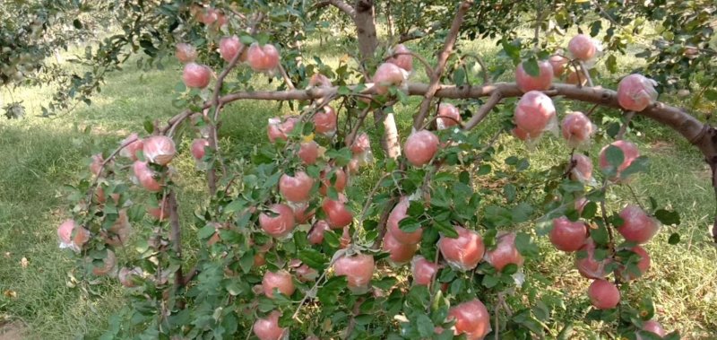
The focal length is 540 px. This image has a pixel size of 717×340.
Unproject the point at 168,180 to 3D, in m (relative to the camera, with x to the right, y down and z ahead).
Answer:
(-0.38, 0.02, 1.08)

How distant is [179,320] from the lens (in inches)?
45.4

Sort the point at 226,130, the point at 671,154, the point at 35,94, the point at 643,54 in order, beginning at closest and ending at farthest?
the point at 643,54, the point at 671,154, the point at 226,130, the point at 35,94

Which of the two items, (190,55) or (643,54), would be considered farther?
(643,54)

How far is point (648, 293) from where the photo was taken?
7.55ft

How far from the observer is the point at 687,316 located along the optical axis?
7.30 feet

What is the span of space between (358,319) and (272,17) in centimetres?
72

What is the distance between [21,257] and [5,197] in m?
0.98

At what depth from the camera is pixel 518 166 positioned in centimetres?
94

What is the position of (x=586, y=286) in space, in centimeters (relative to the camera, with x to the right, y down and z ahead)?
(104, 53, 245)

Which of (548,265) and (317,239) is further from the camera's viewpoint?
(548,265)

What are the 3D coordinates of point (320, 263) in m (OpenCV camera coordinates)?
(-0.06, 0.14, 0.80)

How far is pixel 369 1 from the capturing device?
8.67ft

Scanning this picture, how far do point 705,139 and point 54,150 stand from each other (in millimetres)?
4811

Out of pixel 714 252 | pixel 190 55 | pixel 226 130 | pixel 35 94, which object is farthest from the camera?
pixel 35 94

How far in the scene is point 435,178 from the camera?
0.80m

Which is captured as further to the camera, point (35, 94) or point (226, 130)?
point (35, 94)

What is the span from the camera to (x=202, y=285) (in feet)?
3.38

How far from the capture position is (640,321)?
90cm

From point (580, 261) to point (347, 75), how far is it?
583mm

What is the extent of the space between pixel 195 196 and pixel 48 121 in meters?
2.79

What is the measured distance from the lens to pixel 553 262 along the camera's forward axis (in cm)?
262

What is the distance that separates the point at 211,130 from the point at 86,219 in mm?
292
